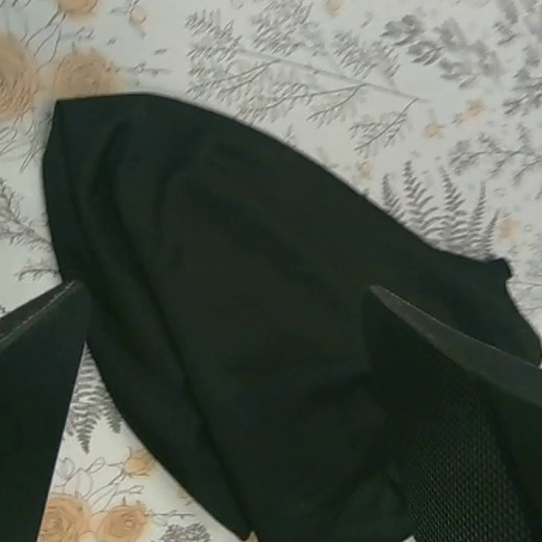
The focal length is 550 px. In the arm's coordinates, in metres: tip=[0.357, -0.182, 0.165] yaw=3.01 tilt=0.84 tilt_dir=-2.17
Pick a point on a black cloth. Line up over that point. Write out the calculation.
Black cloth: pixel (225, 255)
Spot straight below the gripper: (98, 229)
Gap right in the picture ≈ 0.066 m
Gap up in the picture ≈ -0.018 m
Picture right, in the arm's axes = (cos(yaw), sin(yaw)) = (cos(3.01), sin(3.01)) = (-0.991, 0.131)
Picture up, in the arm's axes = (-sin(yaw), cos(yaw)) = (-0.131, -0.991)
Move = gap right × picture right + gap up × picture up = 0.066 × (-0.991, 0.131) + (-0.018) × (-0.131, -0.991) = (-0.063, 0.026) m
New position = tip + move = (0.357, -0.182) + (-0.063, 0.026) = (0.294, -0.156) m
Length of the move = √((-0.063)² + 0.026²) = 0.068 m
Lined up to begin with (within 0.02 m)? 0.068 ≥ 0.02, so no
